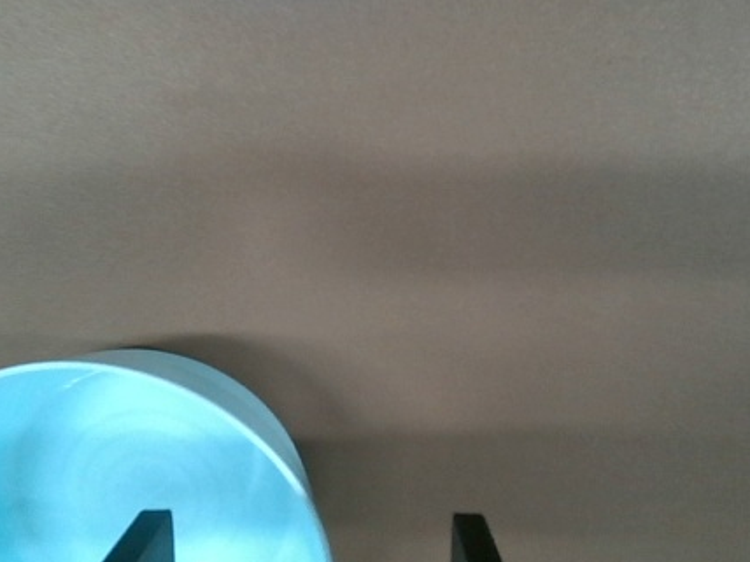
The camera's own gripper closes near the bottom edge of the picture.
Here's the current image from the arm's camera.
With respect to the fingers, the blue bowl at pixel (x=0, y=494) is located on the left.
